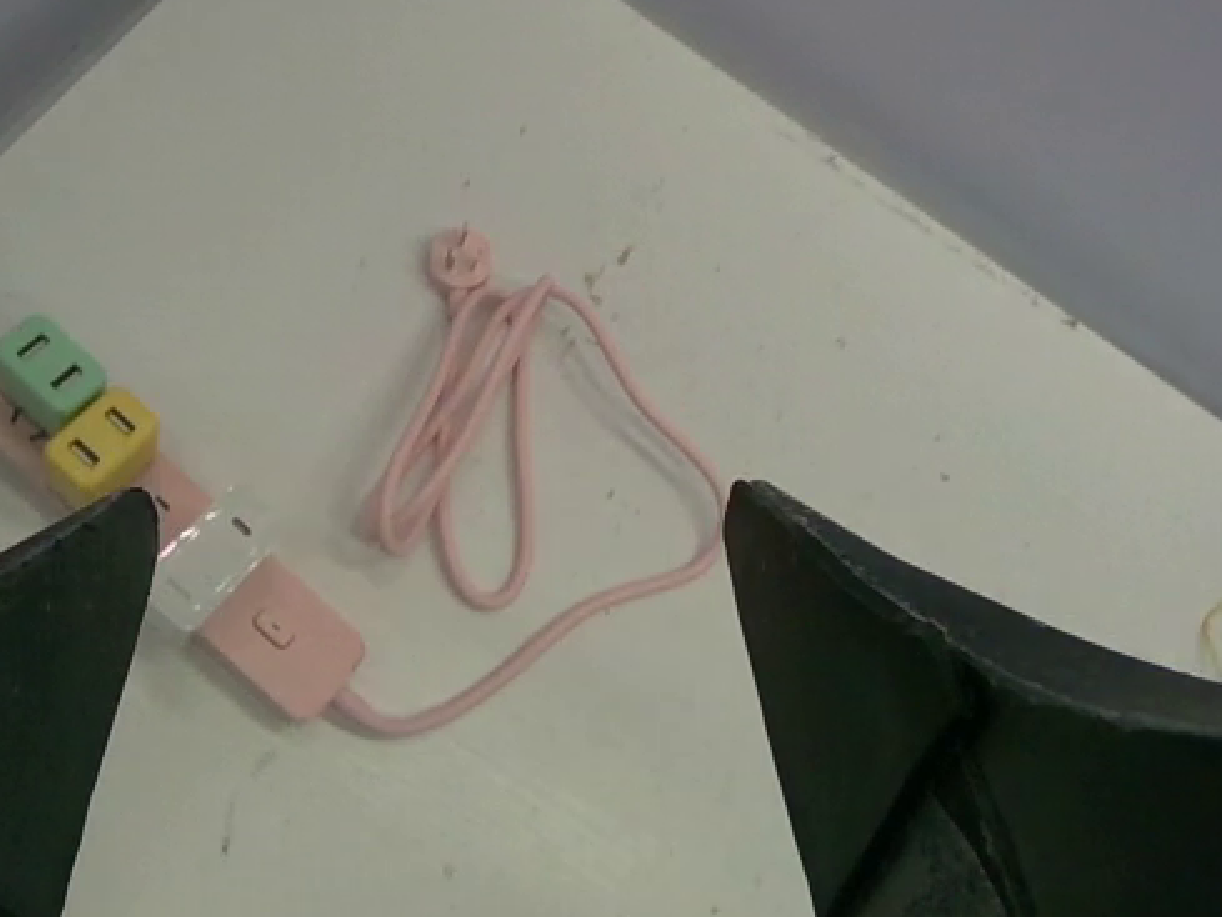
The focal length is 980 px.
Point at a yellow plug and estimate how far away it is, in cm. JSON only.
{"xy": [106, 446], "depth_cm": 36.9}
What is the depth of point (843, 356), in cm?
63.8
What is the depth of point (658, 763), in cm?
47.6
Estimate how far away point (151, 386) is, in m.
0.461
